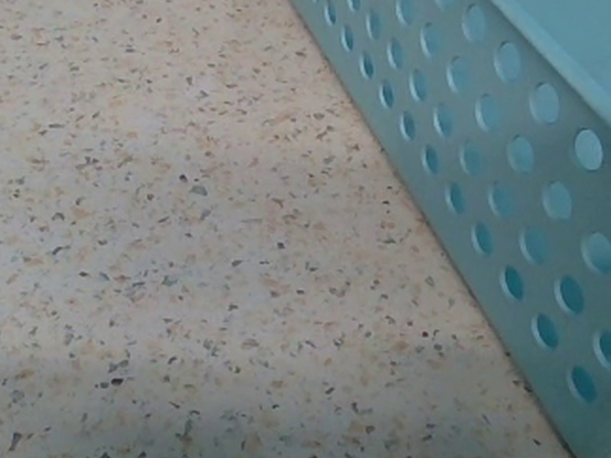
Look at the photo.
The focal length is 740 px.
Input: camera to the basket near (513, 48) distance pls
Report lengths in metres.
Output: I'd say 0.17 metres.
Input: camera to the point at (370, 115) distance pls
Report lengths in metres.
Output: I'd say 0.25 metres.
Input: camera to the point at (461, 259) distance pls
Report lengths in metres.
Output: I'd say 0.21 metres.
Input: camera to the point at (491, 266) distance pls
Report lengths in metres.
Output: I'd say 0.20 metres.
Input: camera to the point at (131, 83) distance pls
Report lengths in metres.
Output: I'd say 0.26 metres.
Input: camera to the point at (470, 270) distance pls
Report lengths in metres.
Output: I'd say 0.21 metres.
